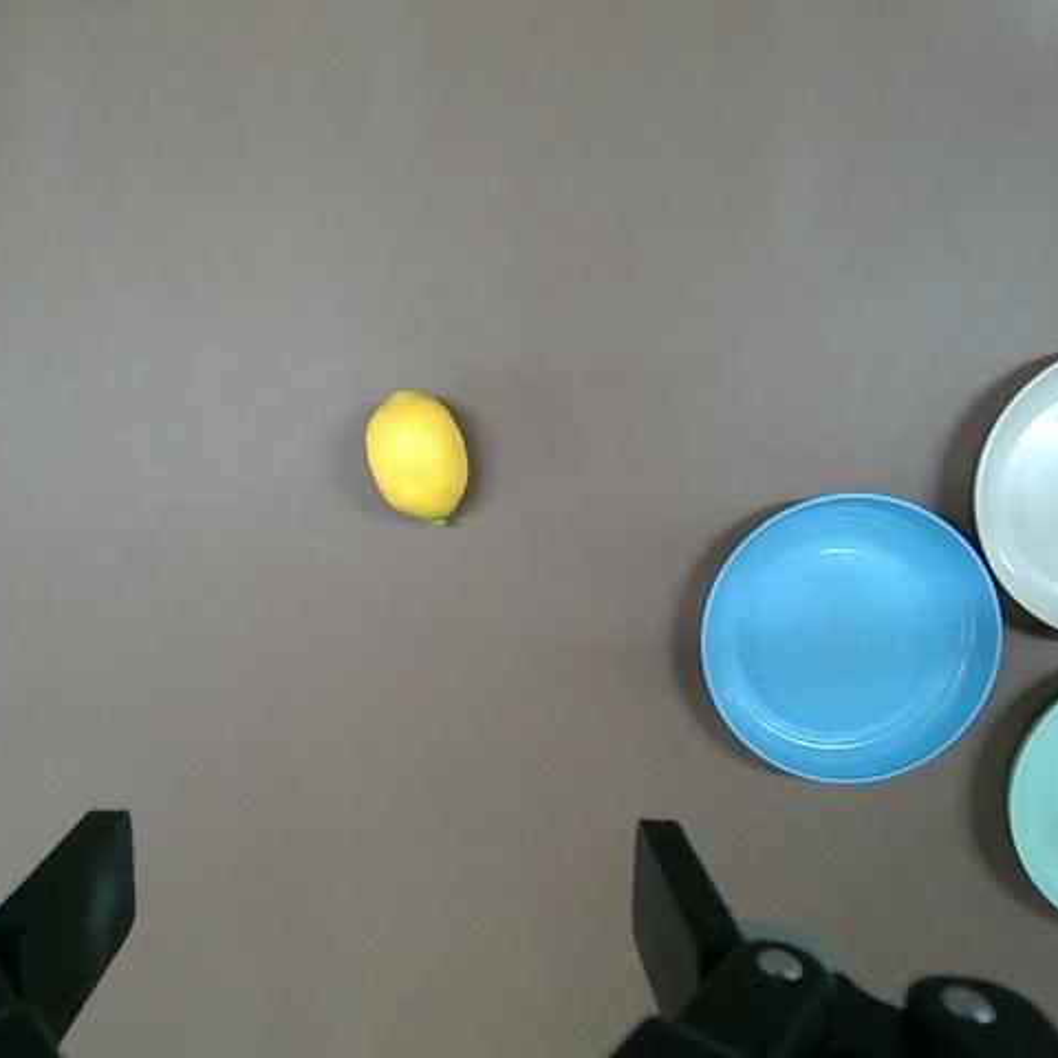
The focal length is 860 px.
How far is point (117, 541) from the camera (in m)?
0.621
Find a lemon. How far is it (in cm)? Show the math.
Position in the image: (415, 439)
Opposite edges: (417, 393), (417, 516)
Apparent size = 516 - 393 = 123 px
Physical size ~ 8.1 cm
Depth = focal length * physical size / apparent size = 860 * 8.1 / 123 = 56.6 cm
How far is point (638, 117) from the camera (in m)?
0.570
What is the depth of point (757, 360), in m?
0.579
